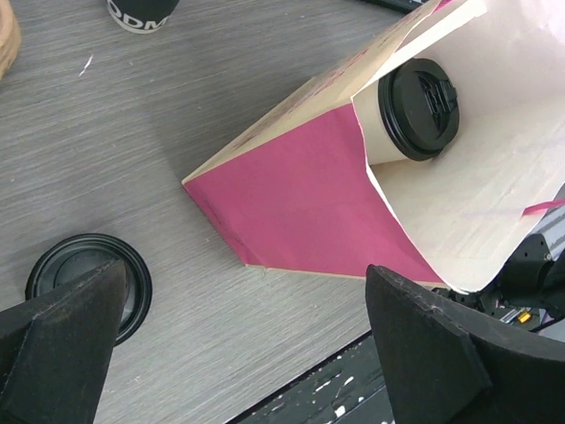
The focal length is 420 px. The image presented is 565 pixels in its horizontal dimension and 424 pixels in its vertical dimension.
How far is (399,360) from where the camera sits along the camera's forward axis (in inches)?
4.62

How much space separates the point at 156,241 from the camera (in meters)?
0.394

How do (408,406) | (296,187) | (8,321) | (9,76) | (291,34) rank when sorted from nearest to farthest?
1. (8,321)
2. (408,406)
3. (296,187)
4. (9,76)
5. (291,34)

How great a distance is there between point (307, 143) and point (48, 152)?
26.9 cm

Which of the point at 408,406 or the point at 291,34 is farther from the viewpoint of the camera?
the point at 291,34

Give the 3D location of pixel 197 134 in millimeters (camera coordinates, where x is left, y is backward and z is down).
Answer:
(88, -424, -80)

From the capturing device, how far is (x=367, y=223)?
21.5 cm

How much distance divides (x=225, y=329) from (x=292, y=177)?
0.752 ft

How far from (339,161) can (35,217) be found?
28.7 centimetres

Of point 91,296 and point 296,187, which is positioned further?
point 296,187

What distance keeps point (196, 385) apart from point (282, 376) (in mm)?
94

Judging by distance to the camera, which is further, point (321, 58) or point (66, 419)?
point (321, 58)

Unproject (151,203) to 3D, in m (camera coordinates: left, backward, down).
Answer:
(0.128, -0.395, -0.008)

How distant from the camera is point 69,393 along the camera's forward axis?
99 millimetres

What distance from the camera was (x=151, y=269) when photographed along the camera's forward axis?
38.8 cm

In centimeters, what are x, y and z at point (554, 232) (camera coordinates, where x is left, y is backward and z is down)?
(-41.6, -66.2, 3.2)

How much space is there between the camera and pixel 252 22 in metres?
0.467

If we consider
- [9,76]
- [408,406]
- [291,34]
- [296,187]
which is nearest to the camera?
[408,406]

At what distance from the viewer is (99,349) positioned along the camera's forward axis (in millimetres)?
119

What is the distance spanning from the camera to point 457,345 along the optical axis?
8.6 cm

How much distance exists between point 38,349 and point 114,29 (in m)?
0.393

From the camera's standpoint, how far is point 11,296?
334 mm

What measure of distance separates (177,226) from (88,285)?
0.296 metres
